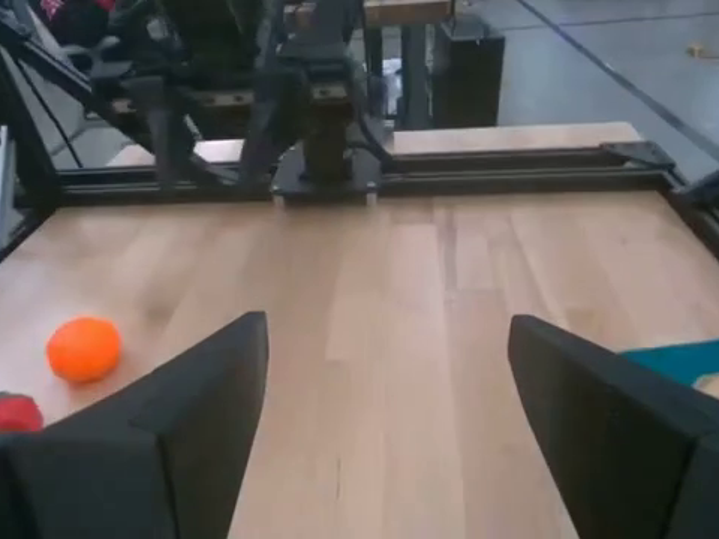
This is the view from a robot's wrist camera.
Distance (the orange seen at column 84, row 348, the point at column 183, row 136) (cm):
17.4
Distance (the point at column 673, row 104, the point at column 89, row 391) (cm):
339.2
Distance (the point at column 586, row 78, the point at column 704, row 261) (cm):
326.5
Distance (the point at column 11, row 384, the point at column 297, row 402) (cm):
23.4
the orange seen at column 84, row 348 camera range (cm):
35.7
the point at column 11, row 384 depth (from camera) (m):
0.373
